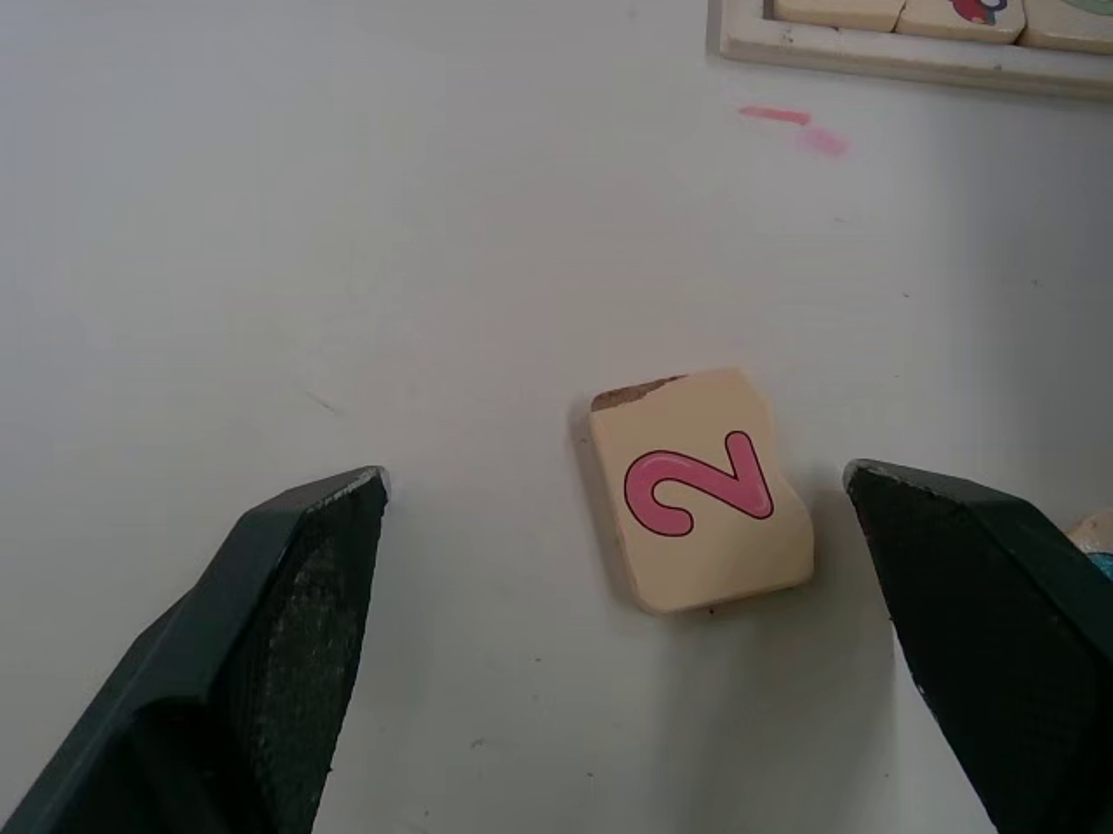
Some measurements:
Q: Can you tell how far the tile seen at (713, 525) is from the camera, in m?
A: 0.102m
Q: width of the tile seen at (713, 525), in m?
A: 0.026m
